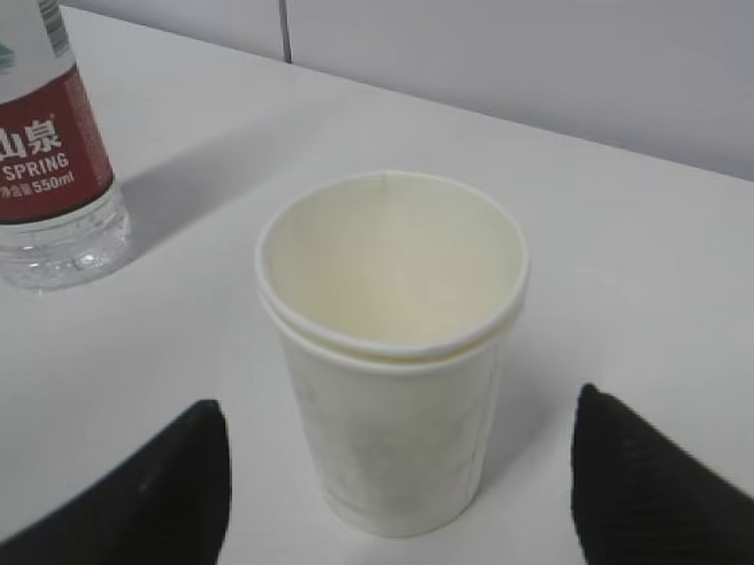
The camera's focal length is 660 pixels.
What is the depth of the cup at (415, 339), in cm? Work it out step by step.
Physical span ≈ 10.6 cm
Edges: (362, 175), (469, 503)
Span in the image = √((469 - 362)² + (503 - 175)²) = 345 px
Depth = focal length · physical span / span in the image = 660 · 10.6 / 345 = 20.3 cm
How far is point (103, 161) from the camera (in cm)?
29.1
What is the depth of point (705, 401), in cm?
23.5
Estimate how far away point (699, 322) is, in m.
0.270
